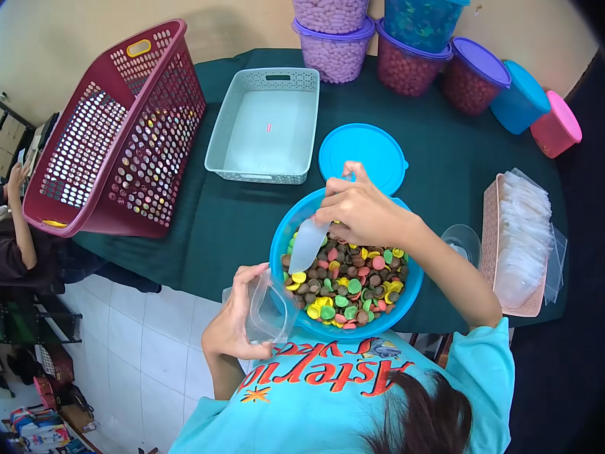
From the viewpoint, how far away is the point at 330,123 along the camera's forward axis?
541mm

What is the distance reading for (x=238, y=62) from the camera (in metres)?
0.642

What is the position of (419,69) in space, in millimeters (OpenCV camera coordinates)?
(305, -390, 428)

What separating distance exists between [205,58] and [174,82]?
424mm

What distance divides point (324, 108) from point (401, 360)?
575 mm

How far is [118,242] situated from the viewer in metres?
0.529

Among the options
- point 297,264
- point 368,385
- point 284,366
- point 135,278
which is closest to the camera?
point 368,385

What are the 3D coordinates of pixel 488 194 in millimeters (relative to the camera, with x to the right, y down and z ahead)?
(462, -74, 433)

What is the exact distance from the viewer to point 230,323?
238mm

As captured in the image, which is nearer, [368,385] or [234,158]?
[368,385]

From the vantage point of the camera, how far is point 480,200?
0.465 metres

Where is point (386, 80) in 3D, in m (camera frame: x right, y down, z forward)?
(0.247, -0.409, 0.530)

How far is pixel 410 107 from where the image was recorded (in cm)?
53.3

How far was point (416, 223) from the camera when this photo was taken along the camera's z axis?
0.758 ft

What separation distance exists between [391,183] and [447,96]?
1.241ft

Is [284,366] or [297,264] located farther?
[297,264]

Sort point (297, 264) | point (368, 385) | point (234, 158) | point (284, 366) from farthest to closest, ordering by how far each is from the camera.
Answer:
1. point (234, 158)
2. point (297, 264)
3. point (284, 366)
4. point (368, 385)

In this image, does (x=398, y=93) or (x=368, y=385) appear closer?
(x=368, y=385)

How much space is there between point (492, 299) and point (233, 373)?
0.362 metres

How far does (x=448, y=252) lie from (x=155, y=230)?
0.583m

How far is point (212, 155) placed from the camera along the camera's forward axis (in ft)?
1.557

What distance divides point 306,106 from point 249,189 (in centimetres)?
26.8

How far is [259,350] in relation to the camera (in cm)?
22.7
